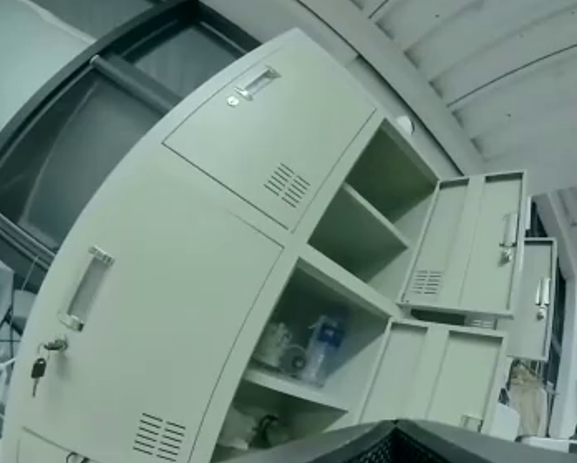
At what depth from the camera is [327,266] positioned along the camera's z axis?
46.9cm

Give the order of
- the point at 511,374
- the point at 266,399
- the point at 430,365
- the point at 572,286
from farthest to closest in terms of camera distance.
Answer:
the point at 572,286, the point at 511,374, the point at 266,399, the point at 430,365

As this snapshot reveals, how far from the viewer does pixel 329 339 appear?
63.2cm

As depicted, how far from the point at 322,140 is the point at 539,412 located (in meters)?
2.651

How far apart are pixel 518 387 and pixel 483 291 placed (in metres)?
2.125

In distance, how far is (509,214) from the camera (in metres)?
0.423

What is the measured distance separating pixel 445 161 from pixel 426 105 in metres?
0.396

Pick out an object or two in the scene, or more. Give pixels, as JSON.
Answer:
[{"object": "key", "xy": [37, 367]}]

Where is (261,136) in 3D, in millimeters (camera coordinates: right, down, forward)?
(-55, -173, 492)

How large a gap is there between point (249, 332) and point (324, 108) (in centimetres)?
48.2

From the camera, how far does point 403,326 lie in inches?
18.19

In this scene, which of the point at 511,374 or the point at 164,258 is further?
the point at 511,374

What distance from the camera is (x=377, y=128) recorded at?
0.667 metres

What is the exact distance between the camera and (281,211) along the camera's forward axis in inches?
18.38

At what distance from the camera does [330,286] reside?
483mm

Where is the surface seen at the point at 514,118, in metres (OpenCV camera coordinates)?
(1.302, -0.830, 1.161)

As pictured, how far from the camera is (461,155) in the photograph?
1414 millimetres

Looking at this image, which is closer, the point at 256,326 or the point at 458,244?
the point at 256,326
